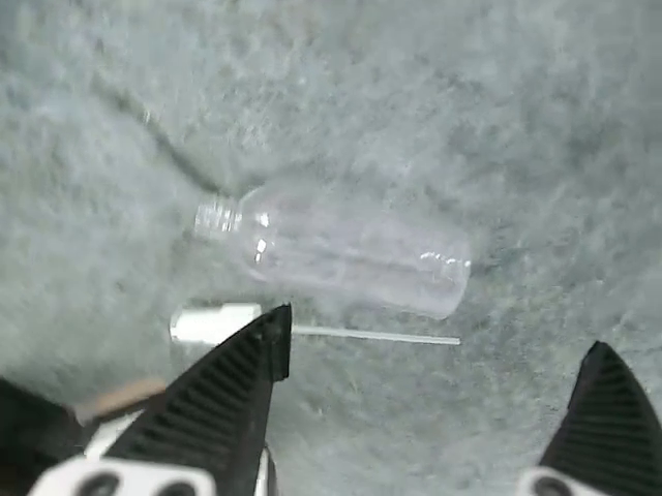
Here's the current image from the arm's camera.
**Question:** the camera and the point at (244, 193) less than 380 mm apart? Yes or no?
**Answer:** Yes.

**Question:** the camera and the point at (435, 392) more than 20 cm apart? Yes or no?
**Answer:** Yes.

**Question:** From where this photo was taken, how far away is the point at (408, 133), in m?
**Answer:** I'd estimate 0.206 m.

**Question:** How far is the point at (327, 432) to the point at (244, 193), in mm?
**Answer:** Around 146 mm, point to point.

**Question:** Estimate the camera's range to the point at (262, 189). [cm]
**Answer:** The camera is 21.6 cm from the point at (262, 189).

